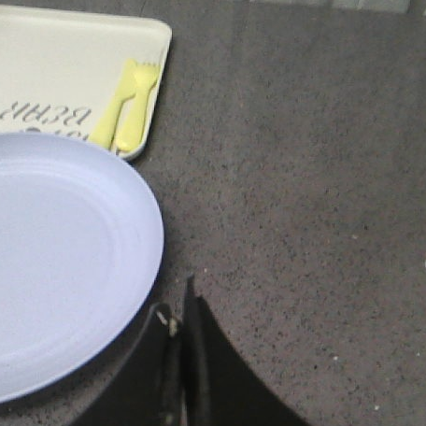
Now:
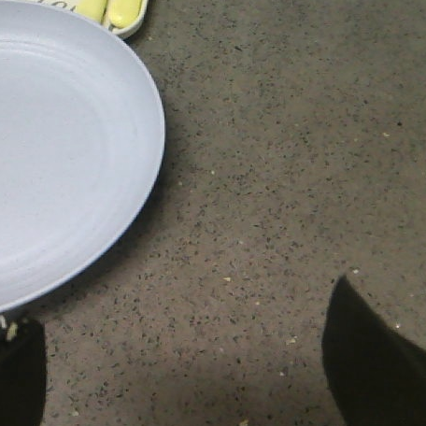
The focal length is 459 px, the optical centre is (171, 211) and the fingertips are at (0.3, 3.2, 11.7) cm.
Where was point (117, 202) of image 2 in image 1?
[122, 298]
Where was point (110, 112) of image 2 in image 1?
[116, 220]
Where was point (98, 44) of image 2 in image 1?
[105, 165]
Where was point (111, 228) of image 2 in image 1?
[117, 321]
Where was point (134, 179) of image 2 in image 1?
[136, 278]
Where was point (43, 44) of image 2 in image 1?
[60, 166]
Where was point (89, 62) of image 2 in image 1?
[98, 180]
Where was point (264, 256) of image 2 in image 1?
[253, 345]
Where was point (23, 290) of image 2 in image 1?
[37, 377]
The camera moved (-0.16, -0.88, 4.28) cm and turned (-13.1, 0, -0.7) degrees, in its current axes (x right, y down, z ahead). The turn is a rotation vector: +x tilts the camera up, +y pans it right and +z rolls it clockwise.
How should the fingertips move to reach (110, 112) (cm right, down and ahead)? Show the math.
Same point in image 1: (116, 220)
Lens distortion: small
With the camera's turn undone = (116, 220) rotated by (13.1, 0, 0.7) degrees = (115, 113)
Disparity in x = 115 - 110 = 5 px, too small to triangulate
Depth ≈ 29.8 cm
Right of the camera = (x - centre x) · depth / focal length = (110 - 171) · 29.8 / 459 = -4.0 cm
Down from the camera = (y - centre y) · depth / focal length = (112 - 211) · 29.8 / 459 = -6.4 cm
Offset = (right, down, depth) - fingertips = (-4.0, -6.4, 29.8) - (0.3, 3.2, 11.7) = (-4.3, -9.6, 18.1) cm
If I closed now, would that point be between the fingertips? no
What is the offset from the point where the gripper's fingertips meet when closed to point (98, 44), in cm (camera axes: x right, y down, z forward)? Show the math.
Same point in image 1: (105, 165)
Lens distortion: small, but the parallax is too slight for a reliable depth
Depth ≈ 30.4 cm
Right of the camera = (x - centre x) · depth / focal length = (98 - 171) · 30.4 / 459 = -4.8 cm
Down from the camera = (y - centre y) · depth / focal length = (44 - 211) · 30.4 / 459 = -11.1 cm
Offset = (right, down, depth) - fingertips = (-4.8, -11.1, 30.4) - (0.3, 3.2, 11.7) = (-5.1, -14.3, 18.7) cm
If I closed now, would that point be between the fingertips? no
